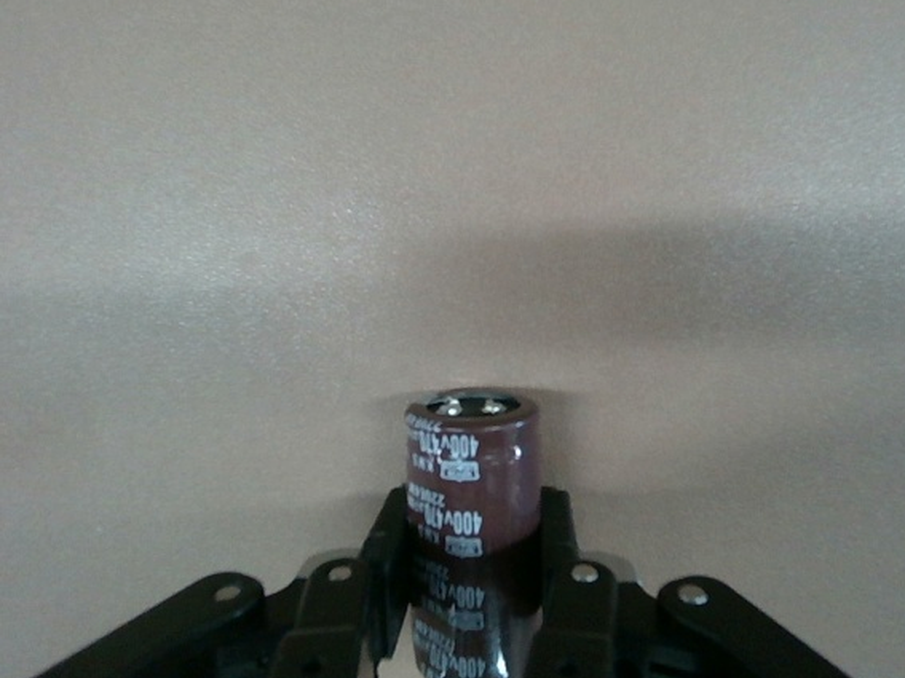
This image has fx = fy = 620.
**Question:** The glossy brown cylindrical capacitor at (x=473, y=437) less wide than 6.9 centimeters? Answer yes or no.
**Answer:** Yes.

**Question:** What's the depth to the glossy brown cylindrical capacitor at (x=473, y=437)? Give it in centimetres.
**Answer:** Roughly 13.0 centimeters.

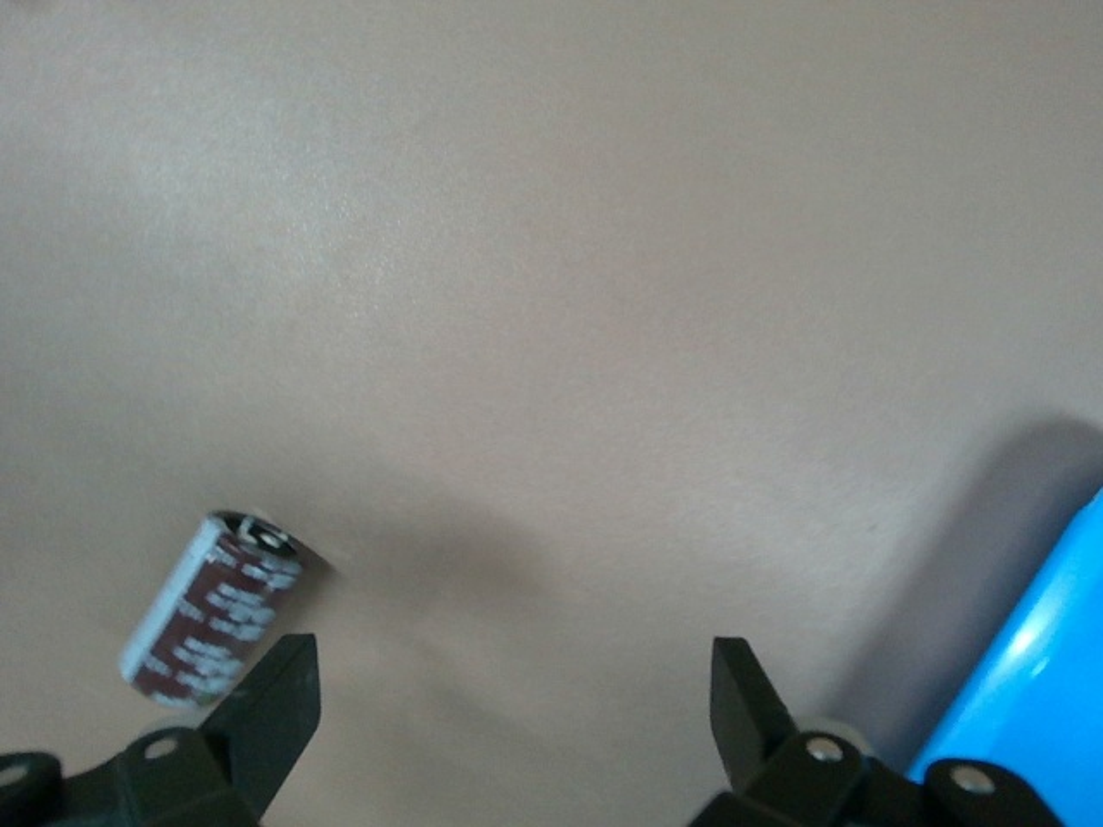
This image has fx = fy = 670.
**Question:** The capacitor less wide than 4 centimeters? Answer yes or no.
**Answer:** Yes.

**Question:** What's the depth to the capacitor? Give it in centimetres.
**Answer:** Roughly 17.3 centimeters.

